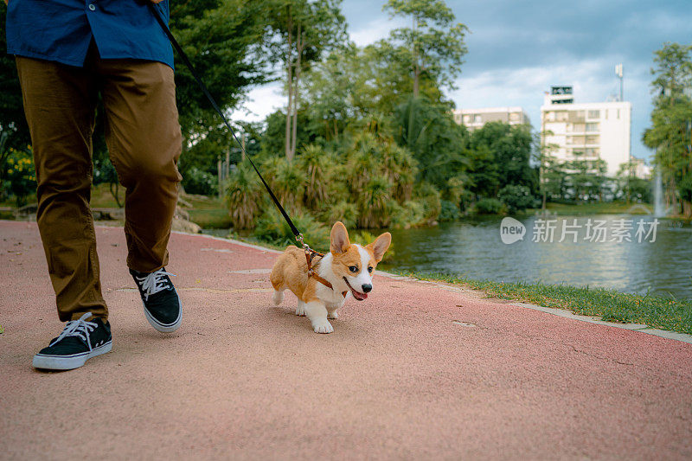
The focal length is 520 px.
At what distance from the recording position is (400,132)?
31516 mm

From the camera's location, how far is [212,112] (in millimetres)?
12227

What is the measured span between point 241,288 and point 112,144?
7.60ft

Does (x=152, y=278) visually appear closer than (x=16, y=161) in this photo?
Yes

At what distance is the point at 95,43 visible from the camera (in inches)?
83.0

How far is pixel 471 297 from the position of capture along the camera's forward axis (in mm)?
4488

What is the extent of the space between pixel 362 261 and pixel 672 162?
135 feet

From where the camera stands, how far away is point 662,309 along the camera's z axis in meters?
4.25

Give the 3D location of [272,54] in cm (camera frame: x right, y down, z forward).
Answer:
(-421, -1016, 2983)

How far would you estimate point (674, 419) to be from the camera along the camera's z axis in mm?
1760

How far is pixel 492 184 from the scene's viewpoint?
48156 mm

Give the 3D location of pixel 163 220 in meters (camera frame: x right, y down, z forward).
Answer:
(-0.82, -0.05, 2.32)

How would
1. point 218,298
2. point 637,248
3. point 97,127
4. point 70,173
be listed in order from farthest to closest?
point 637,248 > point 97,127 > point 218,298 > point 70,173

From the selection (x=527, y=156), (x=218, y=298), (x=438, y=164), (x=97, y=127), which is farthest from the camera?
(x=527, y=156)

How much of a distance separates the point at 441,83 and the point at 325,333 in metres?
36.8

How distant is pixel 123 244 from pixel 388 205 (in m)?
13.5

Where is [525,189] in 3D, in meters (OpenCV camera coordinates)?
(16.90, -3.83, 48.75)

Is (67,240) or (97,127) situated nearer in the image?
(67,240)

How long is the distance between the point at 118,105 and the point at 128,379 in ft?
3.66

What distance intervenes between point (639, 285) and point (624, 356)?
578cm

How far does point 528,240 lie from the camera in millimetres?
16109

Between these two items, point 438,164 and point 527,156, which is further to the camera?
point 527,156

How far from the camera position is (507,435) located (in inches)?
63.8
